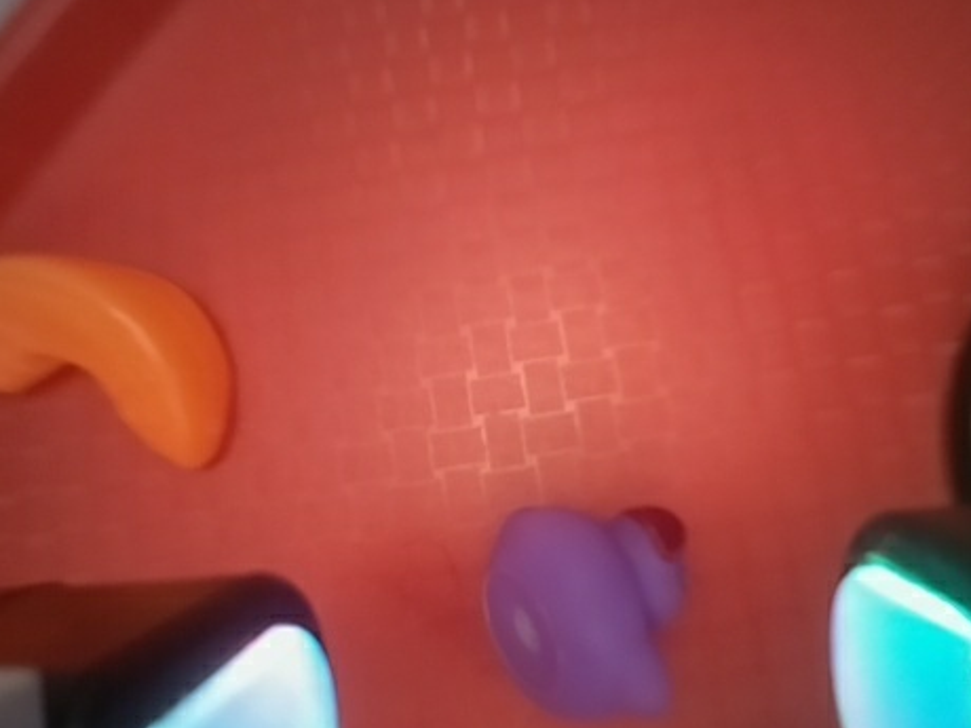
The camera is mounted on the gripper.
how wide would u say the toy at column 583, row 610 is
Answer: 2.9 centimeters
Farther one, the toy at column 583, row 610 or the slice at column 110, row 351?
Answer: the slice
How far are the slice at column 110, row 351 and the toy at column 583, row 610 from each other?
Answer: 9.2 centimeters
